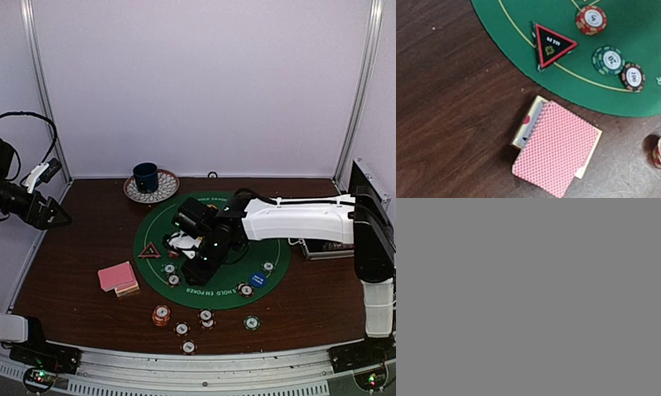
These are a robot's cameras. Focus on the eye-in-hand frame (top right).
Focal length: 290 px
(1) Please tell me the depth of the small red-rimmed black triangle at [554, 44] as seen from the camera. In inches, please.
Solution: 14.7 in
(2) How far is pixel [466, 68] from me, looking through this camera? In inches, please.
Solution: 14.1 in
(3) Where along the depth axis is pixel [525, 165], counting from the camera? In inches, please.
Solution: 12.2 in
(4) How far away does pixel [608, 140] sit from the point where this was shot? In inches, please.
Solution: 14.6 in
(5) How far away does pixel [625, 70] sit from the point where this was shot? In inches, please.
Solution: 15.2 in
